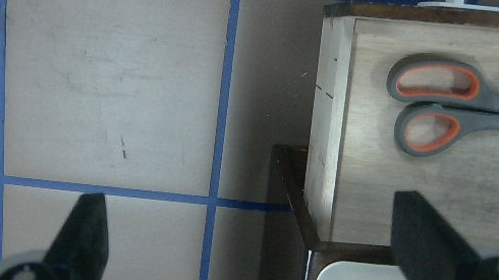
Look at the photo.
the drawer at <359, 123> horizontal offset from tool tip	3.9 in to the right.
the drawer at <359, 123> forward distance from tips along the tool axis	8.6 in.
